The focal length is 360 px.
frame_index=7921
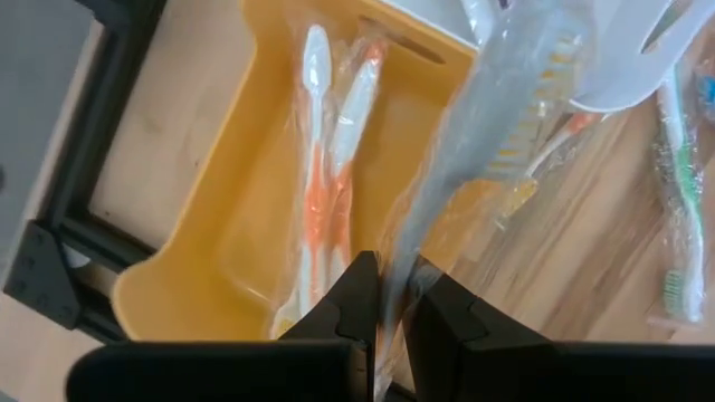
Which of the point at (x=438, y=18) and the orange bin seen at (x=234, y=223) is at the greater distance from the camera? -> The orange bin seen at (x=234, y=223) is more distant.
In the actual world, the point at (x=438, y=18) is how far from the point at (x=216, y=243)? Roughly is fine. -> Approximately 8 inches.
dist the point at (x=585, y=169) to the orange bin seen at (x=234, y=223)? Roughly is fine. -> Roughly 9 inches in a straight line.
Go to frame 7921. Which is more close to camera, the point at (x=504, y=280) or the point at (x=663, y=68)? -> The point at (x=663, y=68) is closer.
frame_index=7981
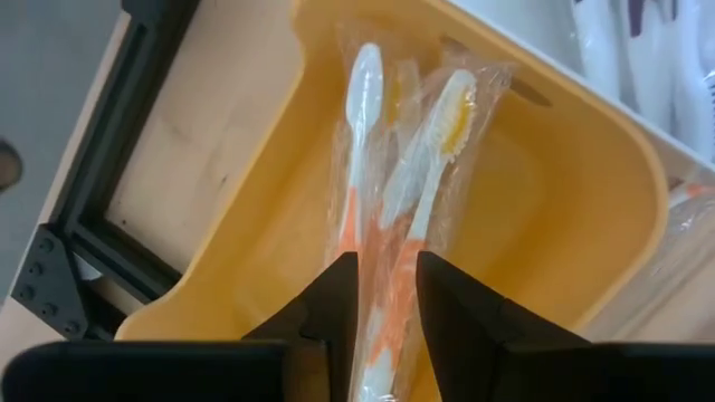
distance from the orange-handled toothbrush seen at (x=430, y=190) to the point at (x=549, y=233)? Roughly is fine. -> Around 3 inches.
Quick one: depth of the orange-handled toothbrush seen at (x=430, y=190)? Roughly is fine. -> I'd estimate 5 inches.
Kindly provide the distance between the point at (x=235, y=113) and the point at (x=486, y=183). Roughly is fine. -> Around 6 inches, point to point.
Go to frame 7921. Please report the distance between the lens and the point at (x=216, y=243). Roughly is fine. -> 10 inches from the camera.
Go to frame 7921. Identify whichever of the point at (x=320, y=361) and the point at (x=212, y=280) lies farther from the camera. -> The point at (x=212, y=280) is farther.
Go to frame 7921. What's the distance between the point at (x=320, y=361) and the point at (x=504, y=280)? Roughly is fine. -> Around 9 inches.
